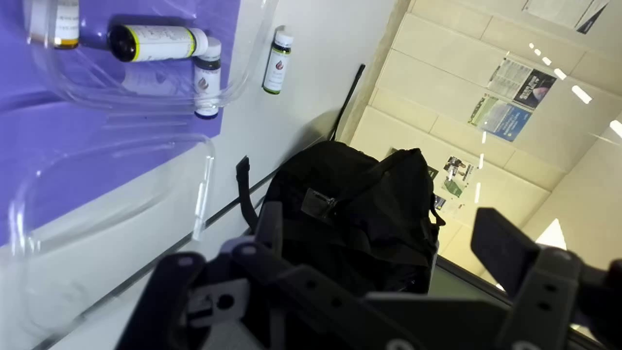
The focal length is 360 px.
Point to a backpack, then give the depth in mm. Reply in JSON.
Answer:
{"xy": [350, 213], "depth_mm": 642}

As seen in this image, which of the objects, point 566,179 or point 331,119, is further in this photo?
point 566,179

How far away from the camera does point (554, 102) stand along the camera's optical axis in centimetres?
403.7

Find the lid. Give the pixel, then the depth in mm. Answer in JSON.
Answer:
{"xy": [116, 213], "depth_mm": 346}

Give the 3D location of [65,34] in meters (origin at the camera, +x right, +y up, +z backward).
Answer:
(-0.143, 0.082, -0.206)

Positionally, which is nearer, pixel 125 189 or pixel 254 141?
pixel 125 189

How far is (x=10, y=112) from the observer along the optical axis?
0.21 meters

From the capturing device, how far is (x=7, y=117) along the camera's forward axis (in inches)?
8.39

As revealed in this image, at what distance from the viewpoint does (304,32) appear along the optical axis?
0.52 m

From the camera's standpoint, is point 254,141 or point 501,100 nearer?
point 254,141

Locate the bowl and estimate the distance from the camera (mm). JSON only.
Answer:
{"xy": [161, 102], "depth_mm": 321}

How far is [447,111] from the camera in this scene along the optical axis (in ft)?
14.54

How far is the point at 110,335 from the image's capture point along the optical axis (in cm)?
44.9

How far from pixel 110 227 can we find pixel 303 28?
1.176 feet

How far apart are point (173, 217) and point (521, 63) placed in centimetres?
458.8

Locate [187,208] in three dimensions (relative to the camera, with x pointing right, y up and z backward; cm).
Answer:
(-16.4, -4.1, -46.7)

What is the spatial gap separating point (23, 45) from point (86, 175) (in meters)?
0.12

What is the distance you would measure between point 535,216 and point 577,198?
605 mm

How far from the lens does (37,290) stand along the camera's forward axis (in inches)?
11.94

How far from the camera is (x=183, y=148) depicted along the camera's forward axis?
391 millimetres

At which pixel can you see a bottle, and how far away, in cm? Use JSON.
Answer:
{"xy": [65, 22], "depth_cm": 20.3}
